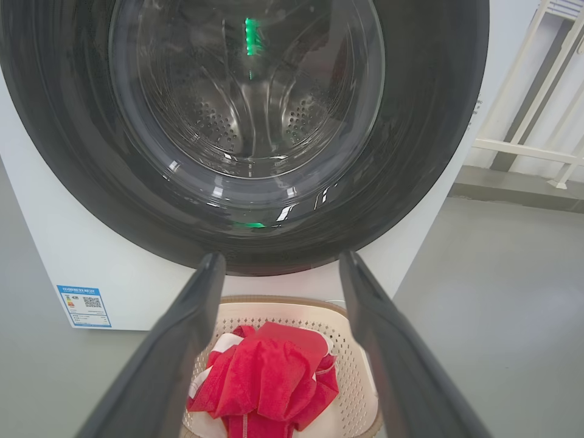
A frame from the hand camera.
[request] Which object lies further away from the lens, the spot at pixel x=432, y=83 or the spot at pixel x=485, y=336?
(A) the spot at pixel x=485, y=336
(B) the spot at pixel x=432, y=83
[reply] (A) the spot at pixel x=485, y=336
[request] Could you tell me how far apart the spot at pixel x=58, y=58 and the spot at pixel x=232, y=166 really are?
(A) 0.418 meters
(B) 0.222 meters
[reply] (B) 0.222 meters
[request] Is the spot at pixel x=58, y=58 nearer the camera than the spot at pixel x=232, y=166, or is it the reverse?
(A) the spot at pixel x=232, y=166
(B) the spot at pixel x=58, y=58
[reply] (B) the spot at pixel x=58, y=58
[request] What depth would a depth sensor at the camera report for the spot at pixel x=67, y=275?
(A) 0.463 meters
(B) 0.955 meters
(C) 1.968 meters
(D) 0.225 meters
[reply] (A) 0.463 meters
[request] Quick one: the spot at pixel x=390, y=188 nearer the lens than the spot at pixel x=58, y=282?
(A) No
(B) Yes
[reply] (B) Yes
